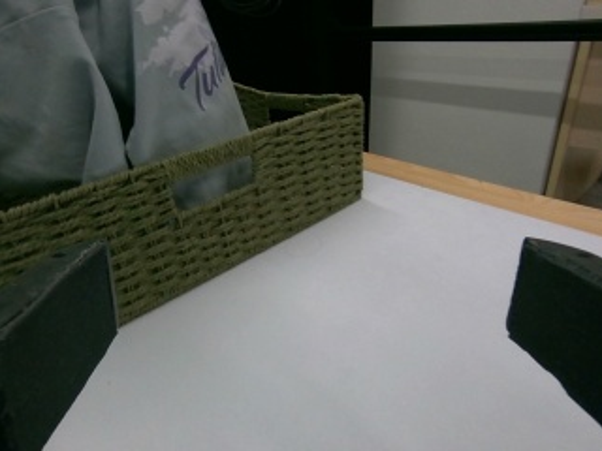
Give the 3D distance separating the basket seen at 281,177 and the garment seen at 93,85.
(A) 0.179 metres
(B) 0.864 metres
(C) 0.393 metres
A
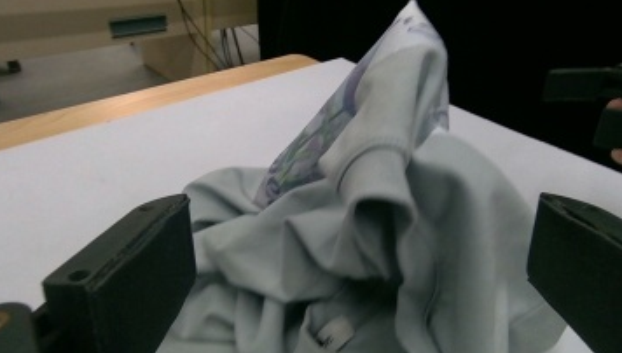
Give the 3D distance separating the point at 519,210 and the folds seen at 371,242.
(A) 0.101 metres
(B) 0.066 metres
B
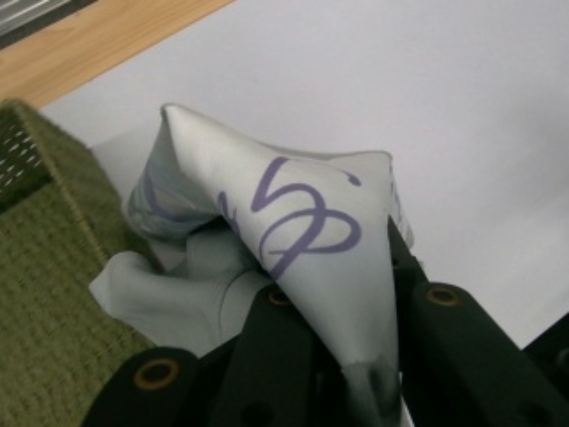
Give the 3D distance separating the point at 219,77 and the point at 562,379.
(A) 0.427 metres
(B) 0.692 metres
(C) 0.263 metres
A
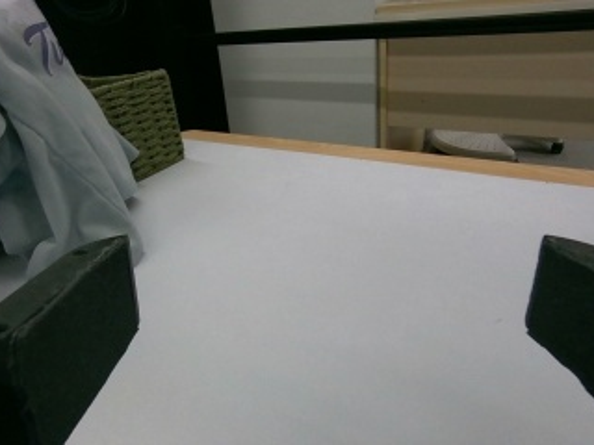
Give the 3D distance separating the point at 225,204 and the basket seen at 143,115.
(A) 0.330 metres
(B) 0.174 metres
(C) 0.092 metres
B
